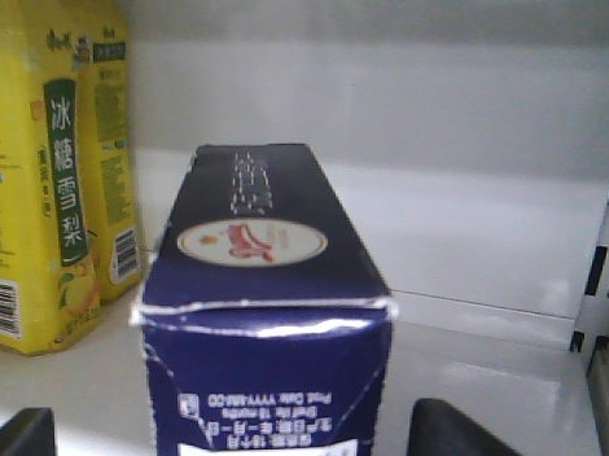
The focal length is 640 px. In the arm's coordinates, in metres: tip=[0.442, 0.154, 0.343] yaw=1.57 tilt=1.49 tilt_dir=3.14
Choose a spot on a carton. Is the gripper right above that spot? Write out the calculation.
Carton: pixel (262, 428)
Going straight down, the gripper lands at: (233, 451)
Error right in the image ≈ 0.005 m
Error up in the image ≈ -0.009 m (measured parallel to the ground, though from here the point appears above the landing spot)
Image right, in the arm's axes = (cos(yaw), sin(yaw)) = (cos(1.57), sin(1.57)) = (0.001, 1.000)
Image up, in the arm's axes = (-sin(yaw), cos(yaw)) = (-1.000, 0.001)
Move = error right * image right + error up * image up = 0.005 * (0.001, 1.000) + (-0.009) * (-1.000, 0.001) = (0.009, 0.005) m
New position = tip + move = (0.442, 0.154) + (0.009, 0.005) = (0.451, 0.159) m
Distance to move = sqrt(0.009^2 + 0.005^2) = 0.010 m
Lined up (within 0.02 m)? 0.010 < 0.02, so yes
